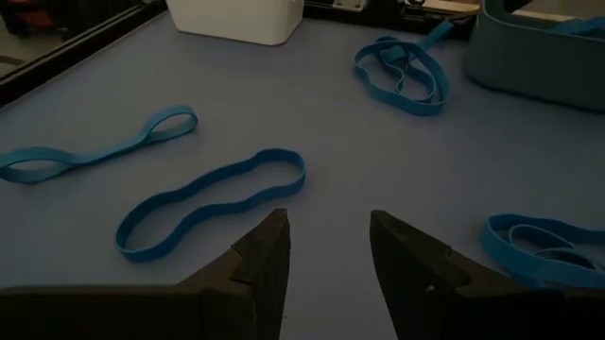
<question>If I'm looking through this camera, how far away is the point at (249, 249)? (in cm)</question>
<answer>7.4</answer>
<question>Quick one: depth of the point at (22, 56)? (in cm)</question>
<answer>202.7</answer>
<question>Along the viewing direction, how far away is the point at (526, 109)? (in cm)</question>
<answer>35.5</answer>
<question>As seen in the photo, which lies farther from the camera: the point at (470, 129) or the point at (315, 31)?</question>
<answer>point at (315, 31)</answer>
